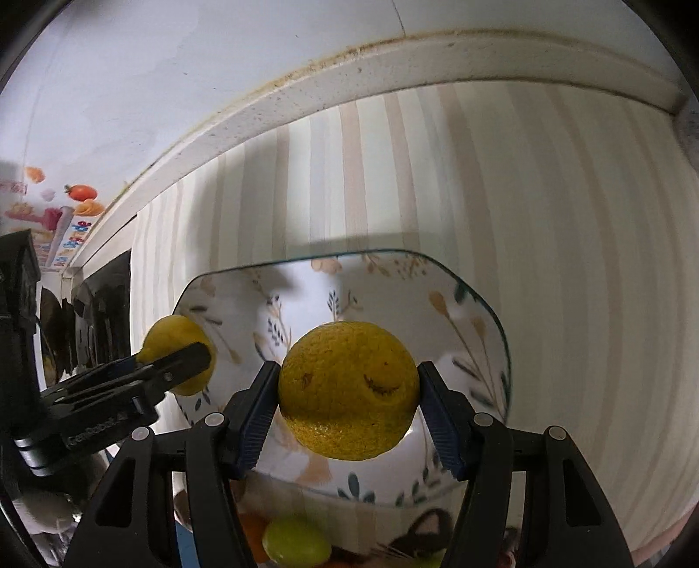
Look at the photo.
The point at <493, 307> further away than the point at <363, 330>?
yes

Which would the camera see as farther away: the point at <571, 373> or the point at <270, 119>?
The point at <270, 119> is farther.

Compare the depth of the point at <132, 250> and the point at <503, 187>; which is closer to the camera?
That's the point at <503, 187>.

